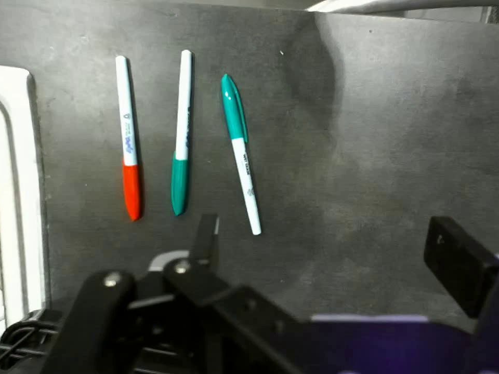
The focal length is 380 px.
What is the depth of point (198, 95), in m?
0.329
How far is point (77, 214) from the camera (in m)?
0.355
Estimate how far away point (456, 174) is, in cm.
34.3
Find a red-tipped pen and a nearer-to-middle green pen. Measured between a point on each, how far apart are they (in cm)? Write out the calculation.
Red-tipped pen: at (128, 137), depth ~ 32.9 cm
Nearer-to-middle green pen: at (241, 156), depth ~ 33.2 cm
Gap across the image ~ 9.8 cm
Depth gap = 33.2 - 32.9 = 0.3 cm
Distance = sqrt(gap across the image**2 + depth gap**2) = sqrt(9.8**2 + 0.3**2) = 9.8 cm
